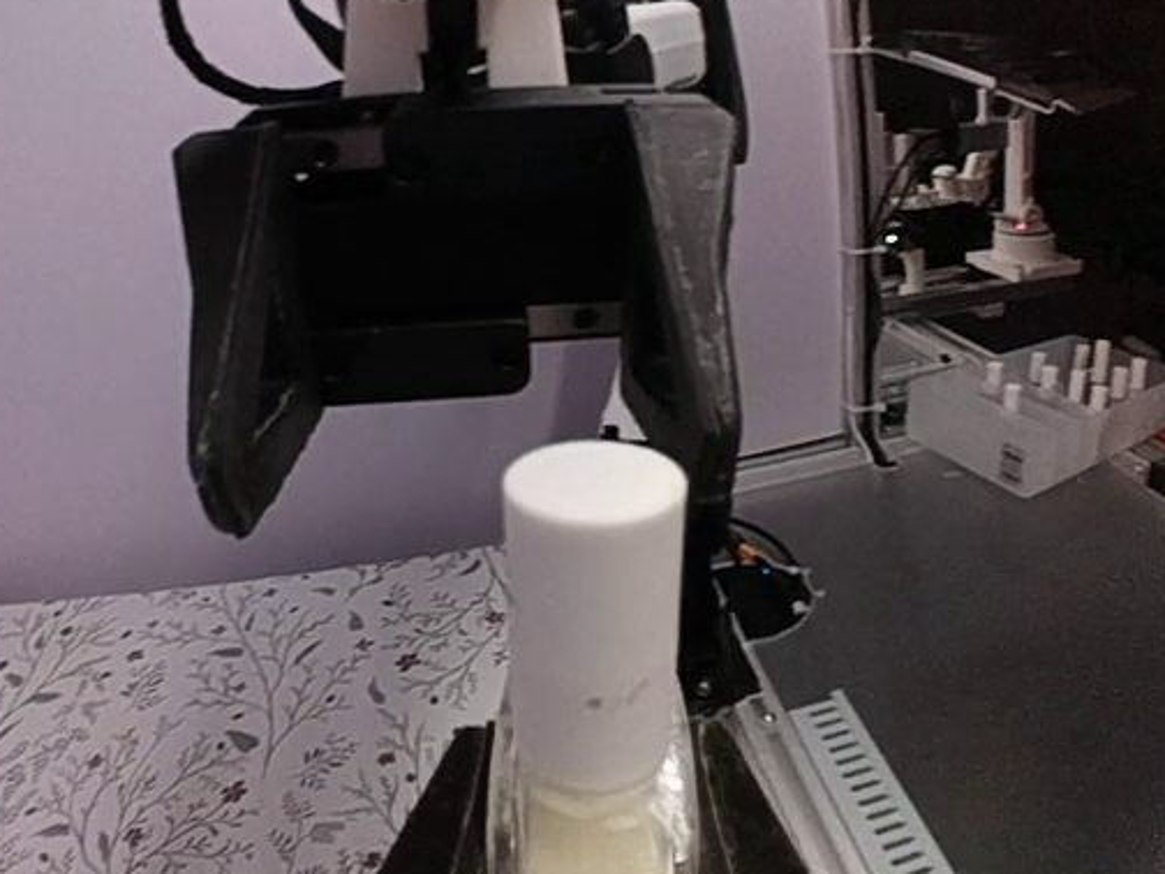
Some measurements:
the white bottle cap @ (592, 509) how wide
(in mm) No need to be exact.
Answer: 14 mm
